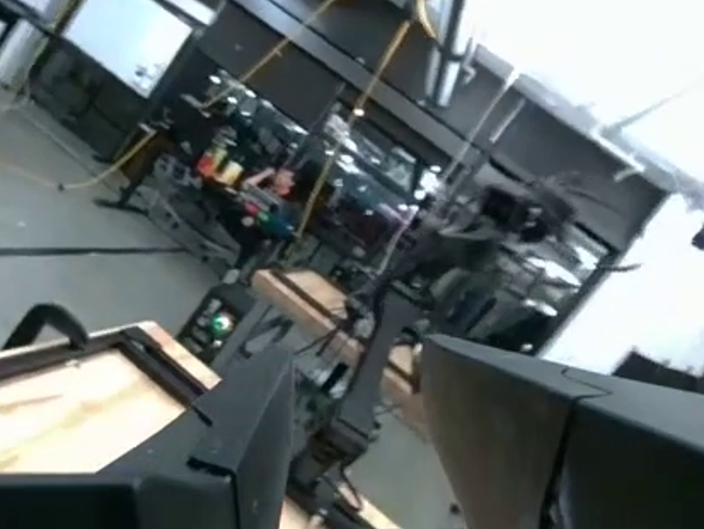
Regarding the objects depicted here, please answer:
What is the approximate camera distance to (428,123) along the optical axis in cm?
443.2

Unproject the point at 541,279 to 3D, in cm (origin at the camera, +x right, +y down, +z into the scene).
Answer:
(22.0, 1.7, 66.8)

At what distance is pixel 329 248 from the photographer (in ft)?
14.658

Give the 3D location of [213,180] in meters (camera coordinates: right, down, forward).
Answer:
(-1.139, -0.692, 4.453)

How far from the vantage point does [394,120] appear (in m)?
4.430

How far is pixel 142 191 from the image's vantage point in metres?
4.699

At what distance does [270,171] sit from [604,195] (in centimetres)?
262.8

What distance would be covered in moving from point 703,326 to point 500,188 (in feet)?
12.563

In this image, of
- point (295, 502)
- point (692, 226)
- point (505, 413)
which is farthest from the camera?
point (692, 226)

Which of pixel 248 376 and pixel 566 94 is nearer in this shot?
pixel 248 376

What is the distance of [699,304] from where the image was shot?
388.0cm

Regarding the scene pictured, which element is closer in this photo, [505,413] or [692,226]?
[505,413]

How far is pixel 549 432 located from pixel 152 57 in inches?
183.14

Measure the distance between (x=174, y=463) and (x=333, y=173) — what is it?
443.4cm

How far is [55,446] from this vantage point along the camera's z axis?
24.09 inches

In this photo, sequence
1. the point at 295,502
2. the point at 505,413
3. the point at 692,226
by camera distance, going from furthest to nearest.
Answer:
the point at 692,226 > the point at 295,502 > the point at 505,413

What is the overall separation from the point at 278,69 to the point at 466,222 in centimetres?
411.5

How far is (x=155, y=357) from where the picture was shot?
96.9 cm

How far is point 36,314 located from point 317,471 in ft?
1.626

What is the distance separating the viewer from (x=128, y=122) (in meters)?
4.617

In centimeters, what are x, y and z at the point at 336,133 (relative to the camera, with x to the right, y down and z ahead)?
(-13.3, -104.0, 441.9)

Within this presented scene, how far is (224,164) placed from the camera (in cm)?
444.4

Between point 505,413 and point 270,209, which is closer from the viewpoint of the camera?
point 505,413
